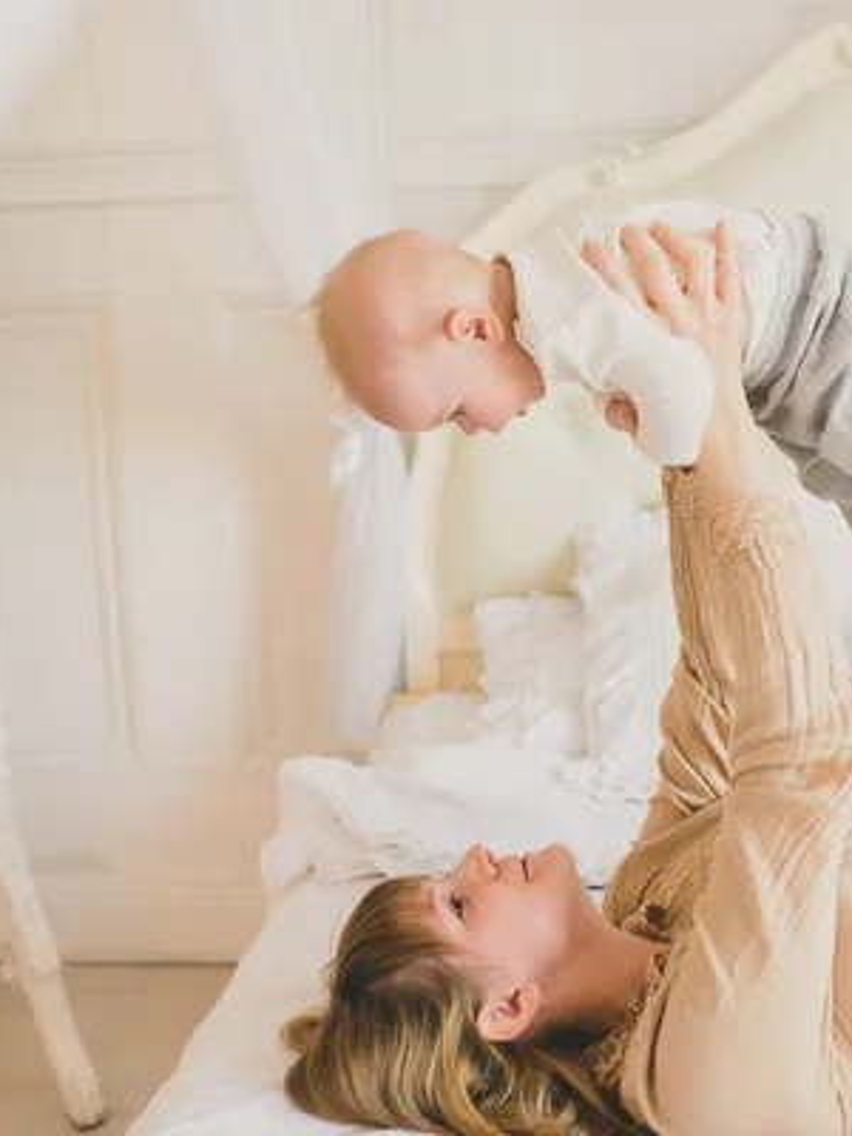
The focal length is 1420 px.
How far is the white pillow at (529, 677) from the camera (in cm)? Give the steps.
Opposite edges: (531, 595), (540, 756)
True size ~ 25.0 cm
Size in the image = sqrt((540 - 531)**2 + (756 - 595)**2) = 161 px
Distance = focal length * true size / size in the image = 1420 * 25.0 / 161 = 220.5 cm
